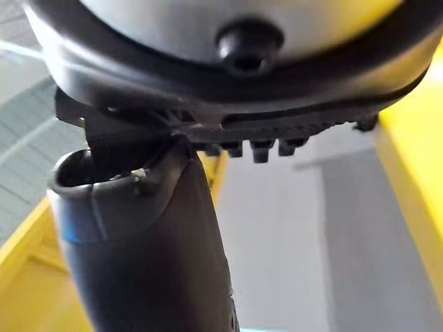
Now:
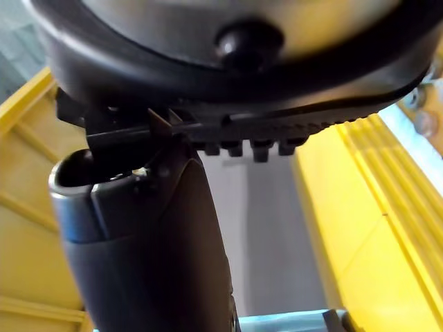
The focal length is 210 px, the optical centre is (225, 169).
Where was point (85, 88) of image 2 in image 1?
on the gripper
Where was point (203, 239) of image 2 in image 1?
on the gripper
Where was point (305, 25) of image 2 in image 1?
moved
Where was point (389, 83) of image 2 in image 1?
on the gripper
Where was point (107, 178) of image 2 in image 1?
on the gripper
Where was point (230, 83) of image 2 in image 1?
moved
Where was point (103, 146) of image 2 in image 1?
on the gripper
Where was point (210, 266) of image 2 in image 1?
on the gripper
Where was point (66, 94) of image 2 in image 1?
on the gripper
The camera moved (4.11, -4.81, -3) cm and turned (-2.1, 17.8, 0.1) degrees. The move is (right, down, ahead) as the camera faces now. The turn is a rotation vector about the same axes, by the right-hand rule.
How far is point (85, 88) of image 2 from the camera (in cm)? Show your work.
Same point in image 1: it moves with the camera, so can't triangulate
Depth by eye ~ 6.2 cm
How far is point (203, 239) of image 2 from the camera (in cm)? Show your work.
Same point in image 1: it moves with the camera, so can't triangulate
Depth by eye ~ 7.9 cm
